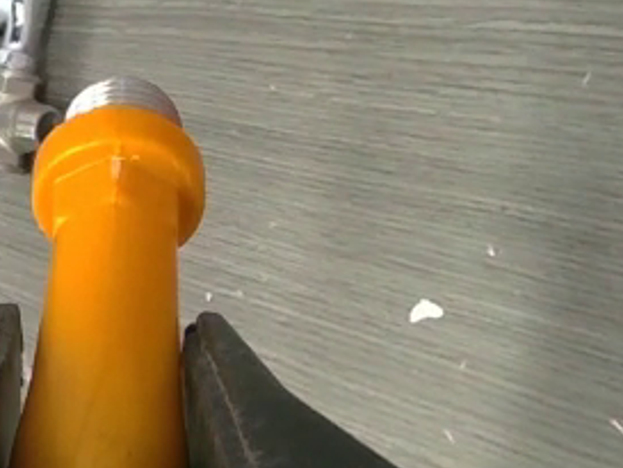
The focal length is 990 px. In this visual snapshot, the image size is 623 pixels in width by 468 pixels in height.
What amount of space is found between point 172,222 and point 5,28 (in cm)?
29.7

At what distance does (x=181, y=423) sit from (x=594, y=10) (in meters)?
0.223

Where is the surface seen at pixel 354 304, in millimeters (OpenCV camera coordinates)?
(12, 23, 328)

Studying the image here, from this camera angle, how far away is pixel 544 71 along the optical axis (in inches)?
12.00

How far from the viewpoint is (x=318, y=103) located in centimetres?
34.4

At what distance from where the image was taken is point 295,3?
353mm

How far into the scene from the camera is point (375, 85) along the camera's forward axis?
0.334 meters

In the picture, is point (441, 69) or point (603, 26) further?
point (441, 69)

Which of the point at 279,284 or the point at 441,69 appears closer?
the point at 441,69

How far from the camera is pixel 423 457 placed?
1.020 ft

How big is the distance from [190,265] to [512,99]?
0.128 meters

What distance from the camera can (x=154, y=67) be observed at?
38.4cm

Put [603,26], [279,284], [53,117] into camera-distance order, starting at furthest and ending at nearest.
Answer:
[53,117] > [279,284] > [603,26]

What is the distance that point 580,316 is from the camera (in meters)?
0.293

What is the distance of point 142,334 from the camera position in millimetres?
123

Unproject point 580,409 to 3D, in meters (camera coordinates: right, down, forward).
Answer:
(0.071, 0.048, 0.290)

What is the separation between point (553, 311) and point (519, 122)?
0.056 meters
